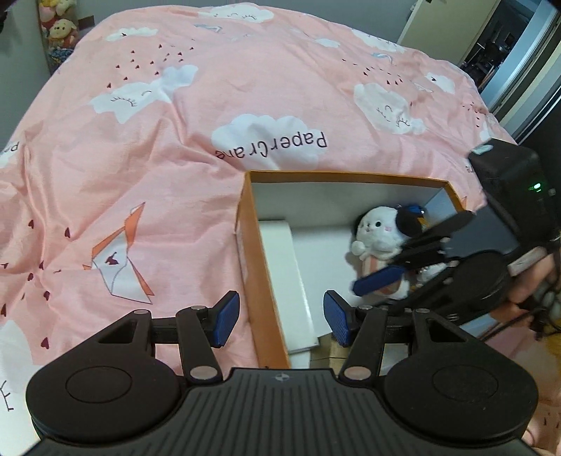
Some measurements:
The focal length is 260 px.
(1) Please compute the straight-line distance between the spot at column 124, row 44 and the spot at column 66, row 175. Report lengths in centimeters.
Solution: 47.2 cm or so.
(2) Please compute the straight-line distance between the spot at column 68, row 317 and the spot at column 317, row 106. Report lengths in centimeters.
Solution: 42.9 cm or so.
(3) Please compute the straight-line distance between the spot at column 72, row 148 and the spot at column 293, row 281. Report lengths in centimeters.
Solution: 36.9 cm or so.
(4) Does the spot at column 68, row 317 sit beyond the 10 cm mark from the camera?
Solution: yes
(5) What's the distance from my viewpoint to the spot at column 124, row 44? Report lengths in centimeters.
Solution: Its depth is about 45.4 cm.
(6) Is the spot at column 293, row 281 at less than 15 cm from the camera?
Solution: no
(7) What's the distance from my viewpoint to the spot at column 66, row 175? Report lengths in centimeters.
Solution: I'd say 26.5 cm.
